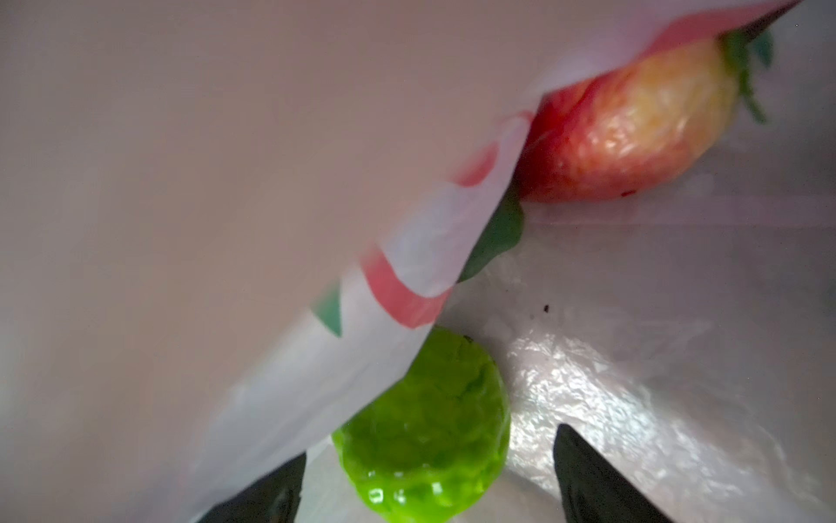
Q: If the green fruit at (422, 447) started tipping sideways toward the strawberry at (622, 129), which side of the green fruit at (422, 447), left or right as the camera sees it, would need a brace? Answer in JSON.
A: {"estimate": "right"}
Q: A stop to keep the strawberry at (622, 129) from being dragged toward the gripper should go on which side of the strawberry at (622, 129), left or right, in the camera's view? Answer in JSON.
A: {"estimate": "left"}
Q: If this photo were turned upside down, which would then appear lower in it: the strawberry at (622, 129) or the green fruit at (422, 447)? Answer in JSON.
A: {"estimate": "the strawberry"}
